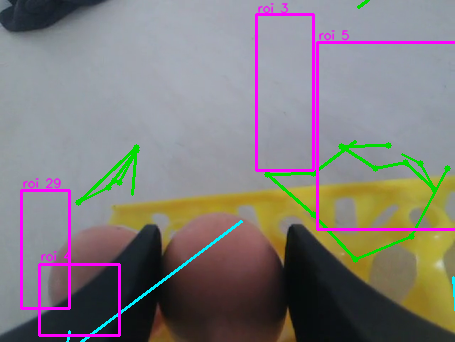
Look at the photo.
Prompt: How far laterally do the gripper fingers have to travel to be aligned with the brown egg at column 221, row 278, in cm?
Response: 0.1 cm to the left

